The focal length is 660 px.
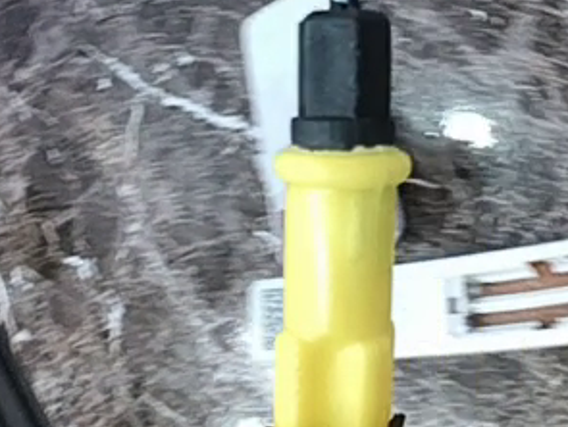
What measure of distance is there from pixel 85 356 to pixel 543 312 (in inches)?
10.08

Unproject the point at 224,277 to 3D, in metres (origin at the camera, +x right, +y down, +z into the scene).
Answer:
(-0.029, 0.031, 0.317)

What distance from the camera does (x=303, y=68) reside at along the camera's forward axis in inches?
3.39

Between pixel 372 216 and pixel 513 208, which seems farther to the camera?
pixel 513 208

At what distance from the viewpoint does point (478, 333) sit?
221 mm

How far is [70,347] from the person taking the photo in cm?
37.3

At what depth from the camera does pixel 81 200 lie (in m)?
0.39

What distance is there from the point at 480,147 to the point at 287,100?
0.10 meters

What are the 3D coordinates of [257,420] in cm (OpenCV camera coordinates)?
(-1.3, 9.3, 28.9)

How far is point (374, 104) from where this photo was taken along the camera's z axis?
84mm

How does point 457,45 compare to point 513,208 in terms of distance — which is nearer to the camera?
point 513,208

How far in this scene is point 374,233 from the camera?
84 millimetres

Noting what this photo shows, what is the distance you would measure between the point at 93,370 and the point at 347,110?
12.37 inches

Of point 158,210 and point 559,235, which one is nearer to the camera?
point 559,235

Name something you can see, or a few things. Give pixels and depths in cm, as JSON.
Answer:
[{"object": "screwdriver", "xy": [337, 299], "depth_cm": 8.5}]

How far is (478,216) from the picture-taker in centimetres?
25.1

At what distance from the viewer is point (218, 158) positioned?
1.100 ft
